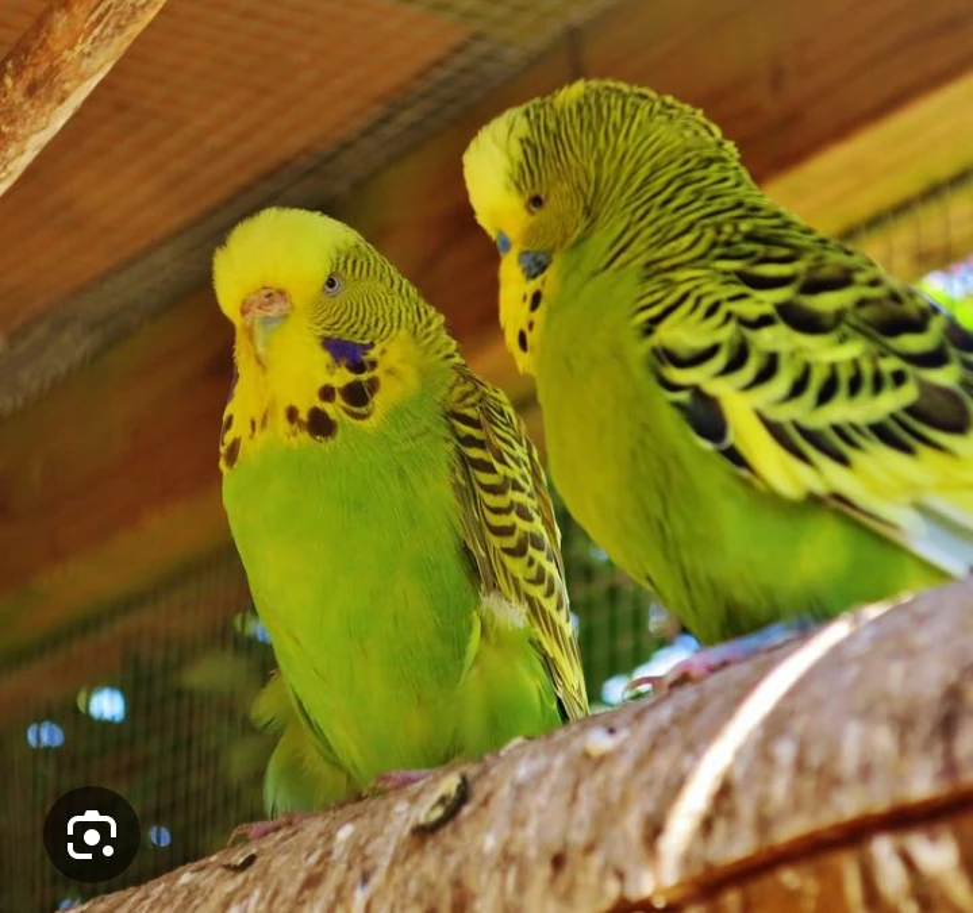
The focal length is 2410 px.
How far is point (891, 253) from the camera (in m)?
0.504
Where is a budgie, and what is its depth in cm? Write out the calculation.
Pixel: (381, 522)
Endpoints: (300, 214), (446, 759)
Apparent size = √((446 − 300)² + (759 − 214)²) = 564 px
Actual size ≈ 10.8 cm
Depth = focal length × actual size ÷ apparent size = 2410 × 10.8 ÷ 564 = 46.1 cm
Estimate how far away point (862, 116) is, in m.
0.475
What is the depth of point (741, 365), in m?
0.405
